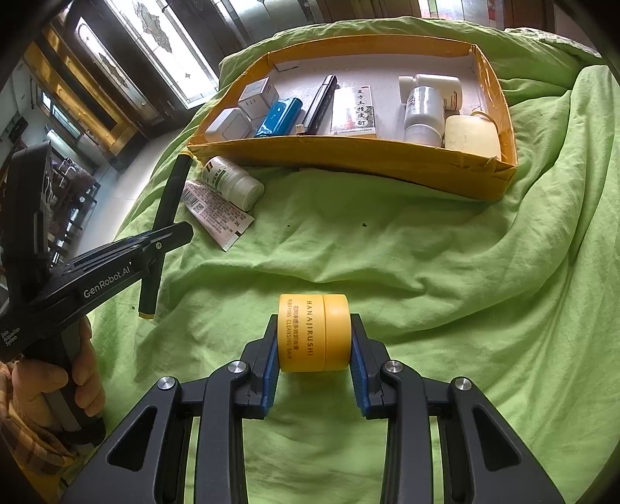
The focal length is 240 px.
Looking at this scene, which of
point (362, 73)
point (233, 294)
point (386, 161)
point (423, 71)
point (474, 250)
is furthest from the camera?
point (362, 73)

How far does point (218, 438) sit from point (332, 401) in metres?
0.088

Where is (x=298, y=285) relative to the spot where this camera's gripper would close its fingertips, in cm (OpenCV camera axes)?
(-1.0, -2.1, 2.8)

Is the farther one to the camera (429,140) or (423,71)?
(423,71)

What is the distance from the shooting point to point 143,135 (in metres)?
1.859

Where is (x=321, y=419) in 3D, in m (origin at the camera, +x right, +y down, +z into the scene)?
(0.005, 0.088, 0.114)

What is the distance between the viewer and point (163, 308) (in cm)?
18.0

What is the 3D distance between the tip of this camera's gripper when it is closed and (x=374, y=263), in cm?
5.3

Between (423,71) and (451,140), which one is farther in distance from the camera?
(423,71)

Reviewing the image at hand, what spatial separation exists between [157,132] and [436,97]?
8.505 ft

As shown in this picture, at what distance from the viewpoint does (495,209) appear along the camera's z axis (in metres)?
0.133

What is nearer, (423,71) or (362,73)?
(423,71)

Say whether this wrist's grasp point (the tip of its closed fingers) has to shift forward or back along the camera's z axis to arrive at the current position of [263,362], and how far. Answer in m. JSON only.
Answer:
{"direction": "back", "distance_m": 0.050}

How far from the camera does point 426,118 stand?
5.38 inches

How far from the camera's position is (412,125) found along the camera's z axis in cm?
14.2

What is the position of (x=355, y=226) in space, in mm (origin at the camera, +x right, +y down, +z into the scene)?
(30, -25, 162)

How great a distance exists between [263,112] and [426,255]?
24.4 cm

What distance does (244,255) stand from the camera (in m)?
0.180

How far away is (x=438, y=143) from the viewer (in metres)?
0.135

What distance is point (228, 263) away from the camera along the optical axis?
0.171 meters

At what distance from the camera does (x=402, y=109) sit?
18.2cm

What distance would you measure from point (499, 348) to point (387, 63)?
325 millimetres

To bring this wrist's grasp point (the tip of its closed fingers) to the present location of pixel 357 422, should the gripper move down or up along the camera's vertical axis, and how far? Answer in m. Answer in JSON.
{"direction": "down", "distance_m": 0.053}

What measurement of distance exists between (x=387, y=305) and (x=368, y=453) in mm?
90

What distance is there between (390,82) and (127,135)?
2.835 meters

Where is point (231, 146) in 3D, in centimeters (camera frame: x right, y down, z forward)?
(-7.4, -10.7, 19.3)

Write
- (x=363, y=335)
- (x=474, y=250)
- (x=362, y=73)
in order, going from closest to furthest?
1. (x=363, y=335)
2. (x=474, y=250)
3. (x=362, y=73)
